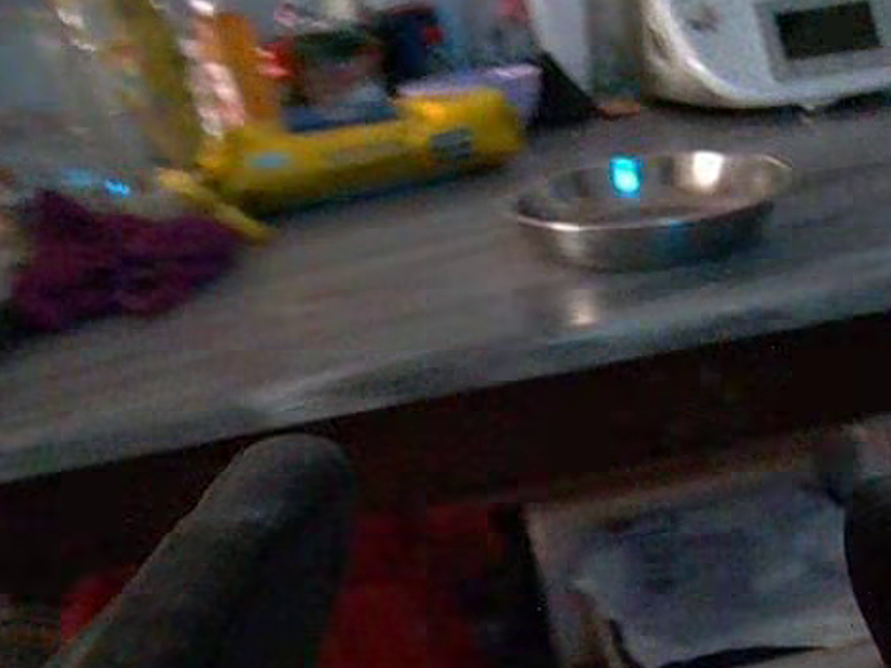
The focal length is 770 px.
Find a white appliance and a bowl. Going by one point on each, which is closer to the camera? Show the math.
White appliance: pixel (728, 46), depth ≈ 65.9 cm
Bowl: pixel (659, 193), depth ≈ 45.3 cm
Depths: 45.3 < 65.9
Closer: bowl
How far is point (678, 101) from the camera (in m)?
0.763
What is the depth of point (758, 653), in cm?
80.1
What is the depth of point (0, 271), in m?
0.500
